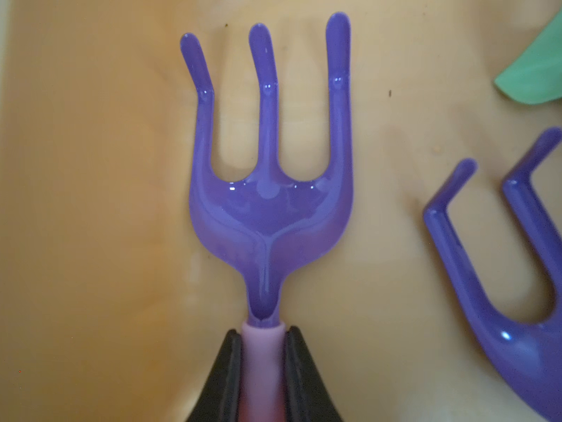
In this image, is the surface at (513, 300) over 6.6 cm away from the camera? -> yep
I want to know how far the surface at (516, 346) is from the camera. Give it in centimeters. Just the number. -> 8.0
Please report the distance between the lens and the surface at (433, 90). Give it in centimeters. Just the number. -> 10.0
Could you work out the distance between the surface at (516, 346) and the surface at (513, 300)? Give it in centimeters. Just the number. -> 1.5
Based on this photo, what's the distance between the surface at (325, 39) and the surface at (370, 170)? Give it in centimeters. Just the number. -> 5.8
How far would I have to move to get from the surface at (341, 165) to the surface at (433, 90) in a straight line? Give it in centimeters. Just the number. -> 4.9
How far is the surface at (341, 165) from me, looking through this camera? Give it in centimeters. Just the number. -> 9.3
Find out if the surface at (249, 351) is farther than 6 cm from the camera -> yep
